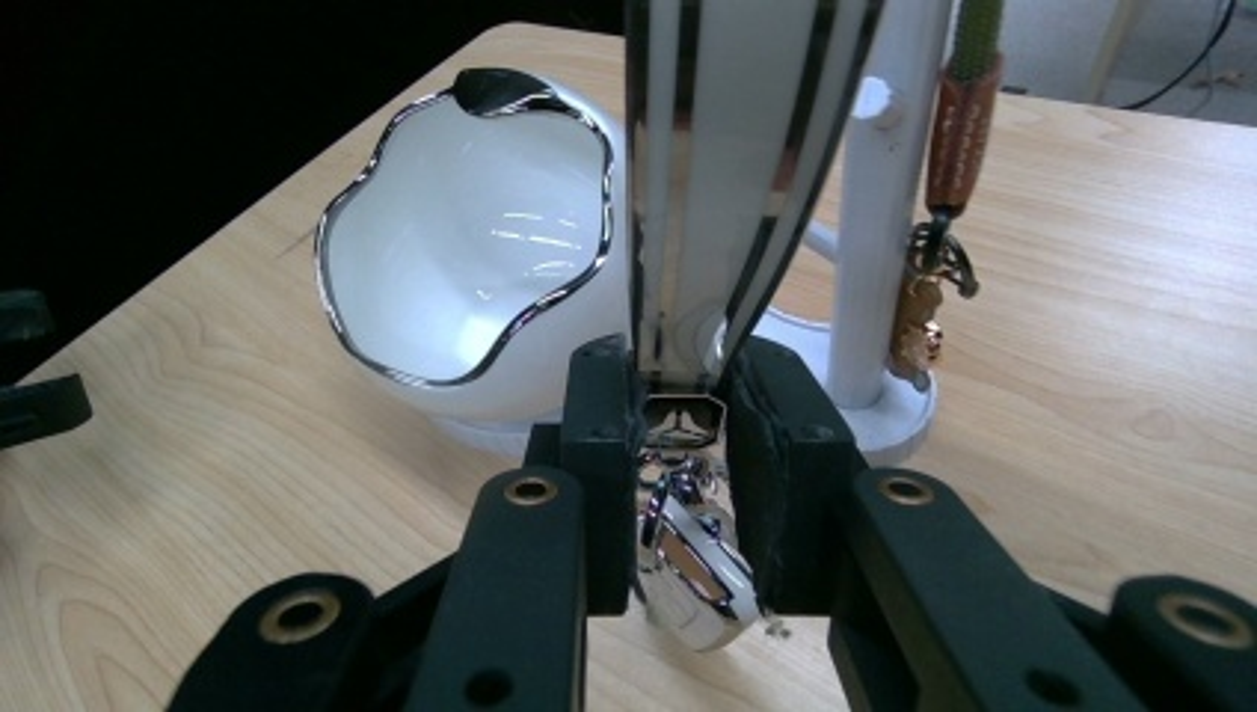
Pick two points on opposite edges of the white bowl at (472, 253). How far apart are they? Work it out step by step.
Physical size: about 11.8 cm
Edge pixels: (389, 387), (596, 108)
Size in the image = sqrt((596 - 389)^2 + (387 - 108)^2) = 347 px
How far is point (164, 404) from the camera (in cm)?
33.5
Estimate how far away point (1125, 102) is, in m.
1.226
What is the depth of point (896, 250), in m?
0.182
